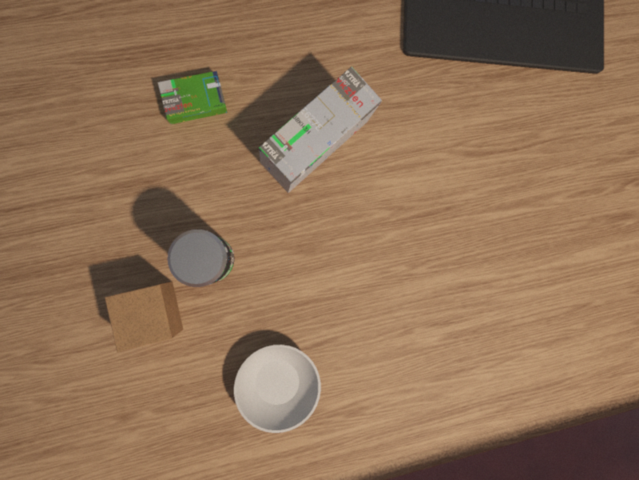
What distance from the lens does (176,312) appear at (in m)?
0.576

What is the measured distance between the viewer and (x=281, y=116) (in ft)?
2.062

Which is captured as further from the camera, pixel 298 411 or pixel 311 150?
pixel 298 411

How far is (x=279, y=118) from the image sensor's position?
24.73 inches

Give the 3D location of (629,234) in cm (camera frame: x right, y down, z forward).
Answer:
(49.7, -0.8, 68.6)

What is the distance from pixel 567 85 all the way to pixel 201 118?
22.68 inches

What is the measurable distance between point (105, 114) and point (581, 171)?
72.4cm

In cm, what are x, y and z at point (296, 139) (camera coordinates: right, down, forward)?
(-2.9, -12.7, 54.0)

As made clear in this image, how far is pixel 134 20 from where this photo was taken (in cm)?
61.1

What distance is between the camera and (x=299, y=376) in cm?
60.7

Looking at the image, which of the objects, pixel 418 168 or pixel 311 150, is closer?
pixel 311 150

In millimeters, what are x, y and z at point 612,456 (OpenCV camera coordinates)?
(534, 394, 780)

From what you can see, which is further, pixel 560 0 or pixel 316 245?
pixel 560 0

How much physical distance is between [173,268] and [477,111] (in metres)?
0.505

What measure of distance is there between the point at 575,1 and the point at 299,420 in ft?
2.521

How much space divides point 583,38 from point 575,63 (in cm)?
4.4

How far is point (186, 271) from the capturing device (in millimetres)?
483

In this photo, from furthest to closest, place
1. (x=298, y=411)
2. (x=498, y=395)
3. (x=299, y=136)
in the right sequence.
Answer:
(x=498, y=395) > (x=298, y=411) > (x=299, y=136)

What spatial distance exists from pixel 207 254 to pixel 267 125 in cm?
23.7

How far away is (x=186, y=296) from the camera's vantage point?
0.599 m

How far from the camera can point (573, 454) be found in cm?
81.2

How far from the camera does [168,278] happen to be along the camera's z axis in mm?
598

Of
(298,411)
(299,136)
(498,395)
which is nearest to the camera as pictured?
(299,136)
